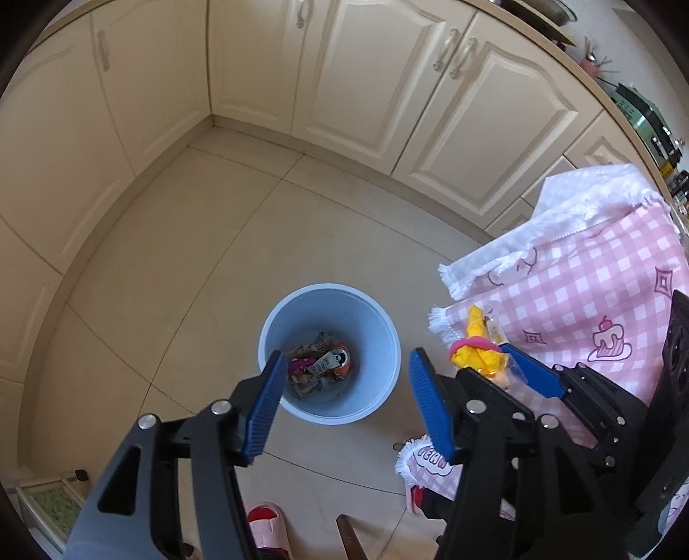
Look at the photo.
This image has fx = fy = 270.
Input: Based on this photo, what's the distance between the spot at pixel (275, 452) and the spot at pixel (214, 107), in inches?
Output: 48.9 in
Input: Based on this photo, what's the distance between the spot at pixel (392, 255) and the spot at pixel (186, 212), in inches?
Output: 27.6 in
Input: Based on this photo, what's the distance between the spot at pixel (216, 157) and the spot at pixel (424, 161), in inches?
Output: 30.3 in
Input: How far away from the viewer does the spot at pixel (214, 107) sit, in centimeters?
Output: 81.0 cm
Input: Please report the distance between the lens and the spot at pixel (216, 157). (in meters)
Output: 0.852 m
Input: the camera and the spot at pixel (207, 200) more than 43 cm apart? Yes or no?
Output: yes
